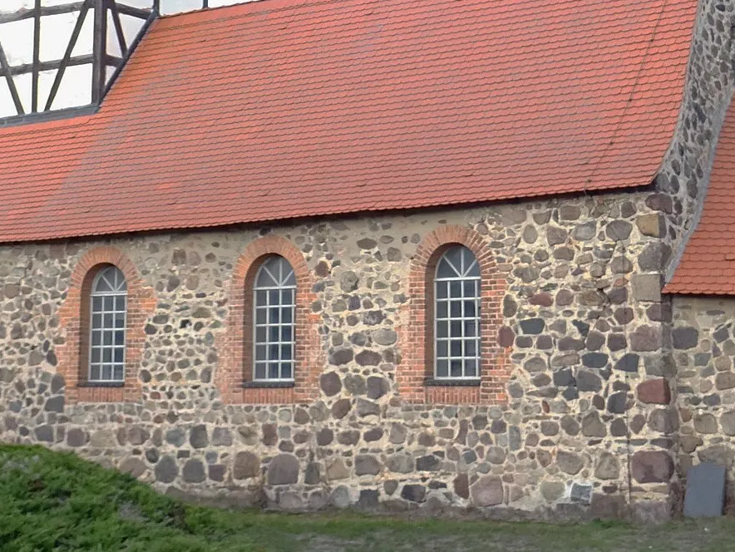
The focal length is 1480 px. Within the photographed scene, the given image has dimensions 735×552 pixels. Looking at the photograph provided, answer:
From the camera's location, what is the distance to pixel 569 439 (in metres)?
16.1

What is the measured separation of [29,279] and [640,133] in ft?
29.4

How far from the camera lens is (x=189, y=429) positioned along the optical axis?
18972 mm

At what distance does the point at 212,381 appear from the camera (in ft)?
61.6

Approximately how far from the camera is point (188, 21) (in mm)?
23105

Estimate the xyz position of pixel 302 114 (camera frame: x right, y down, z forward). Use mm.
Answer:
(-867, -2157, 19653)

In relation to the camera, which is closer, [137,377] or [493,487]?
[493,487]

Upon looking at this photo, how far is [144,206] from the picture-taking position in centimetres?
1948

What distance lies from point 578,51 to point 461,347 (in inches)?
155

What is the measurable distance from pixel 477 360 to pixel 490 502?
1.59 metres

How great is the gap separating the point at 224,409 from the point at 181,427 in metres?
0.73

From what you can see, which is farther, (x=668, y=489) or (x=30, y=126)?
(x=30, y=126)

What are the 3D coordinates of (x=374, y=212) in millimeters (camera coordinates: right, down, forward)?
(86, -750, 17343)

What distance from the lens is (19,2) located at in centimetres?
2352

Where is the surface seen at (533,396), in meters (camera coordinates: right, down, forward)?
(1.83, 1.32, 16.34)

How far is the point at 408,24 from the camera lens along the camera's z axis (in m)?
20.3

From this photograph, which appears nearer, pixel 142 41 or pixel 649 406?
pixel 649 406

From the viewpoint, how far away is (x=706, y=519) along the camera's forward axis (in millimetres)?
15349

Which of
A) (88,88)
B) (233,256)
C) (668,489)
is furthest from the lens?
(88,88)

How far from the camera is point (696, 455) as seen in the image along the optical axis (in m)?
15.7

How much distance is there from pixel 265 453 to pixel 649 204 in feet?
18.8

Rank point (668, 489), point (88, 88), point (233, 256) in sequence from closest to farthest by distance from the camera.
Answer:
point (668, 489) → point (233, 256) → point (88, 88)

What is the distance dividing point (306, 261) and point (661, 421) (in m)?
4.91
